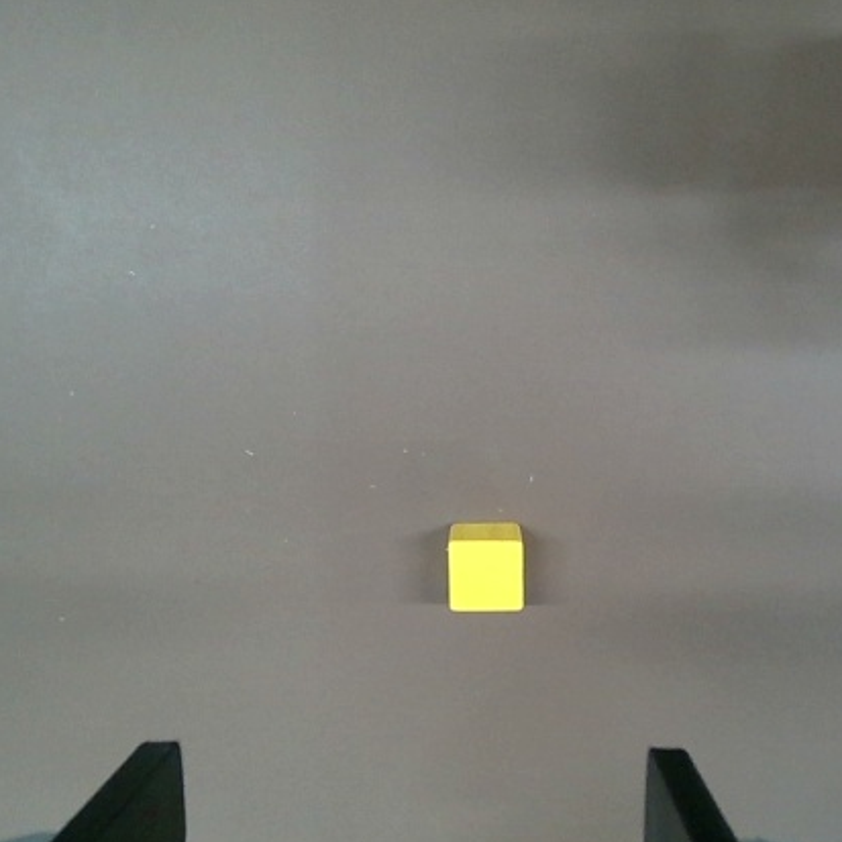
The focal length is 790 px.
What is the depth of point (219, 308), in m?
0.539
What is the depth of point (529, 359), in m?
0.544
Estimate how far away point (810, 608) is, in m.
0.577
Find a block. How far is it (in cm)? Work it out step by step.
Pixel: (486, 571)
Edges: (486, 522), (486, 612)
Size in the image = 612 - 522 = 90 px
True size ≈ 6.2 cm
Distance from the camera = focal length · true size / size in the image = 790 · 6.2 / 90 = 54.4 cm
